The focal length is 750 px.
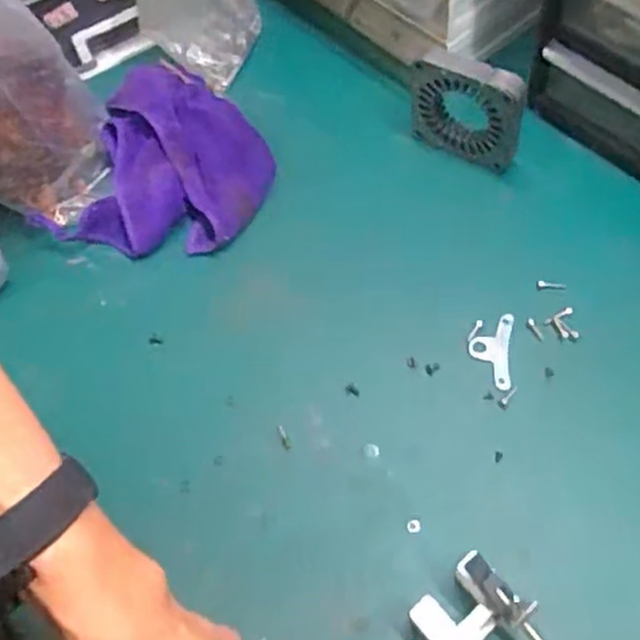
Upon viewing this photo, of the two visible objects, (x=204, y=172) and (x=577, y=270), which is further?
(x=204, y=172)

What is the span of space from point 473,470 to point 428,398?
0.059m

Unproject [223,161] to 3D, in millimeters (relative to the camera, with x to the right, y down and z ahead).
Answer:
(-81, -133, 622)

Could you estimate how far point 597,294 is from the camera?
55.0cm

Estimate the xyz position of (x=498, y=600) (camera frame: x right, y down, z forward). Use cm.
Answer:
(10.0, 15.6, 42.2)

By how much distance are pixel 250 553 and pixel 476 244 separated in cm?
28.6

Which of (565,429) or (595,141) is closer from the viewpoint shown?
(565,429)

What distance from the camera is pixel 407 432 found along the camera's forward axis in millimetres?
520

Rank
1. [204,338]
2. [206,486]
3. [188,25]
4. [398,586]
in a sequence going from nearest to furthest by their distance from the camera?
[398,586], [206,486], [204,338], [188,25]

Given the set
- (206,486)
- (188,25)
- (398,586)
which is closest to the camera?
(398,586)

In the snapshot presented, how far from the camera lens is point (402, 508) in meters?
0.493

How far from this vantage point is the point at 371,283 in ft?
1.897

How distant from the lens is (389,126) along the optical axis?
664mm

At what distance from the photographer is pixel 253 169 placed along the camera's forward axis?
62.4 cm

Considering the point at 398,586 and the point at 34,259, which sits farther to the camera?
the point at 34,259

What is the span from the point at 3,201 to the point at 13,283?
0.067 m

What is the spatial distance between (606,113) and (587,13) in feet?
0.279

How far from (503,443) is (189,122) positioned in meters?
0.366

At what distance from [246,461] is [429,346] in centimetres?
15.3

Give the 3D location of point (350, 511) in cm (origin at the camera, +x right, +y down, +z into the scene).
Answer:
(2.0, 12.5, 49.9)

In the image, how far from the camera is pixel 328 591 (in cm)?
47.1

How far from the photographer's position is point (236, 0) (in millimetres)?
722

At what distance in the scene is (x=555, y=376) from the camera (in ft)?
1.728
